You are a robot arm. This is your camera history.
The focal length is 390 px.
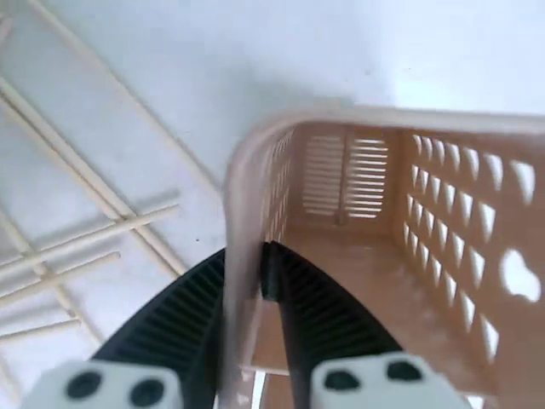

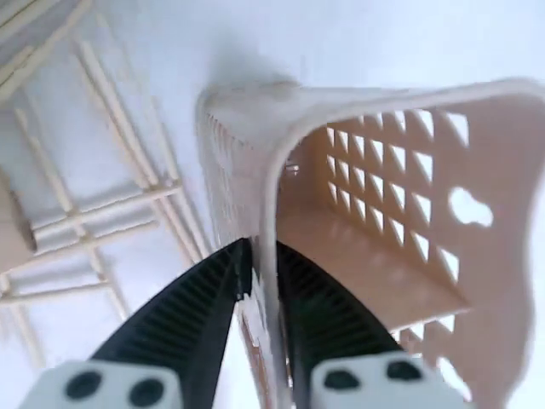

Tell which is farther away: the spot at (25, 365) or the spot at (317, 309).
spot at (25, 365)

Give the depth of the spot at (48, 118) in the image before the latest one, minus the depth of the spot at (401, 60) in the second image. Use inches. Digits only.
-2.8

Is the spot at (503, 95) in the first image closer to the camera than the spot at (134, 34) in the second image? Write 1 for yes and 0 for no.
0

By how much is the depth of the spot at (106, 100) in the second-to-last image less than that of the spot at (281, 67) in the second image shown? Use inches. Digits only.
1.5

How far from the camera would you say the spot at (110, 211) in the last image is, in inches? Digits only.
9.0

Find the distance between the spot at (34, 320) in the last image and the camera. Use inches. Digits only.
9.0

